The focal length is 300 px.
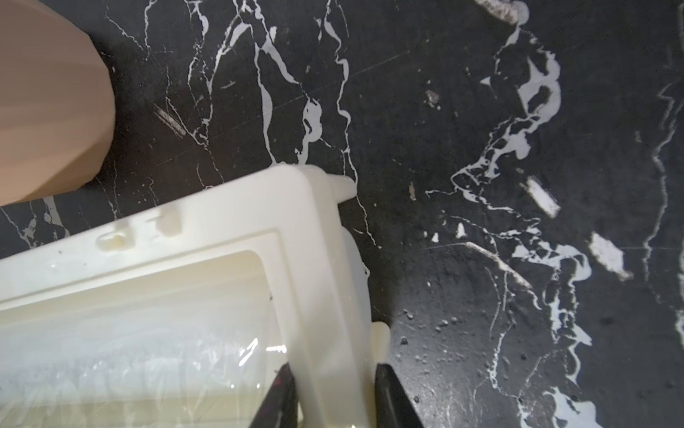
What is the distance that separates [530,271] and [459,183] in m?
0.050

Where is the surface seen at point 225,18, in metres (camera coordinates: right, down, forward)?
(-0.066, -0.103, 0.165)

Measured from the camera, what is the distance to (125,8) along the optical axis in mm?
182

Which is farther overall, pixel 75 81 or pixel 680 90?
pixel 75 81

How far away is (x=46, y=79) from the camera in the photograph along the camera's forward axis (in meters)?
0.150

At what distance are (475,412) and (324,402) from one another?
11.4 centimetres

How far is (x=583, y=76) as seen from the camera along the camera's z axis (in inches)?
4.94

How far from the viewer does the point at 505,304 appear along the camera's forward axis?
14.5cm

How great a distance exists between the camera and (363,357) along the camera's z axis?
8.3 centimetres

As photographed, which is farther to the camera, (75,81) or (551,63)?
(75,81)

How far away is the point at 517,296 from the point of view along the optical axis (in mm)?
143

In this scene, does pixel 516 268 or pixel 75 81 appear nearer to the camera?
pixel 516 268

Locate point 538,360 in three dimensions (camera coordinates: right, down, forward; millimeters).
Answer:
(94, 65, 144)

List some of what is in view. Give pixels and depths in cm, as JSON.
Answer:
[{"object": "dispenser box", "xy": [203, 240], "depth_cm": 8.5}]

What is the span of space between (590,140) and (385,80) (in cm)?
9.2

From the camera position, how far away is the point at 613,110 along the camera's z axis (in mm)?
124

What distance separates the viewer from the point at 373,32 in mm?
146

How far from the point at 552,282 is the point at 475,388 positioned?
63 millimetres
